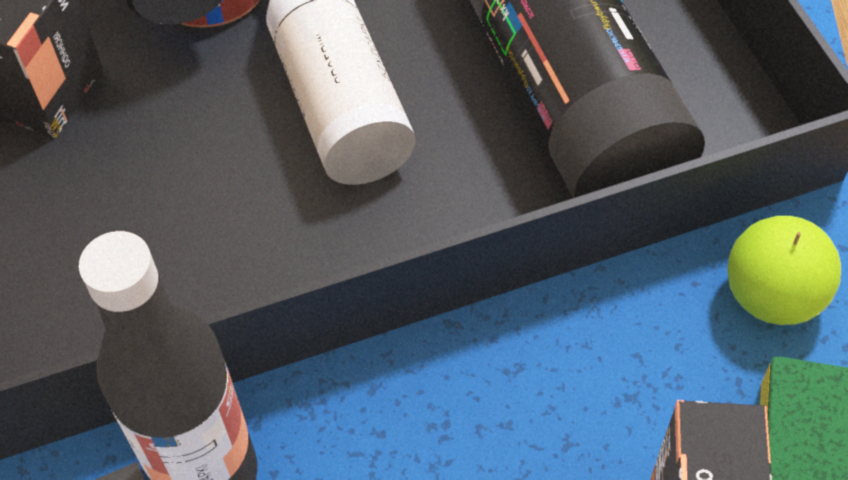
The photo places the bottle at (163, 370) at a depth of 582 millimetres.
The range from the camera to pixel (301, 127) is 860 millimetres.
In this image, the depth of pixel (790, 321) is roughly 746 millimetres.
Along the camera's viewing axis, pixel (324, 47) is 818 millimetres out.
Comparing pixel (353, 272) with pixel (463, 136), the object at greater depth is pixel (463, 136).
